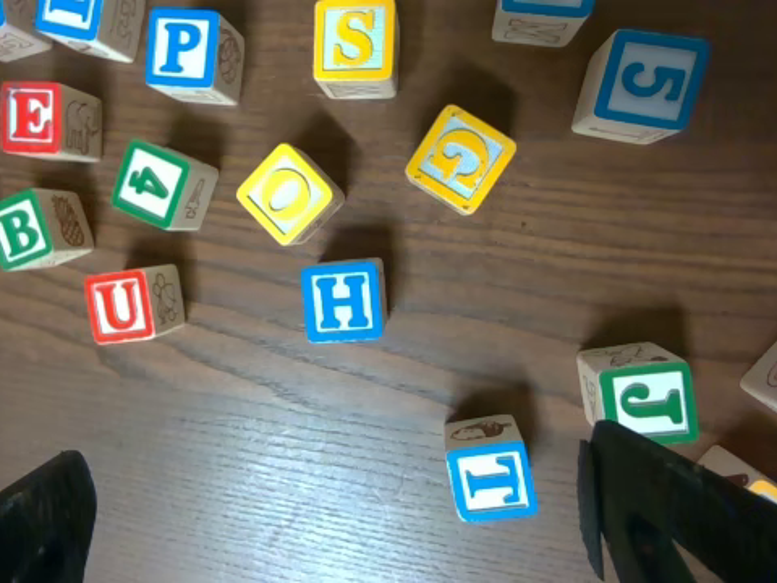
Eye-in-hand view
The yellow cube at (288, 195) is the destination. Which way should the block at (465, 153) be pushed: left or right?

Left.

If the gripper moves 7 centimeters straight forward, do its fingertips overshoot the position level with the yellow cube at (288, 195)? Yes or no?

No.

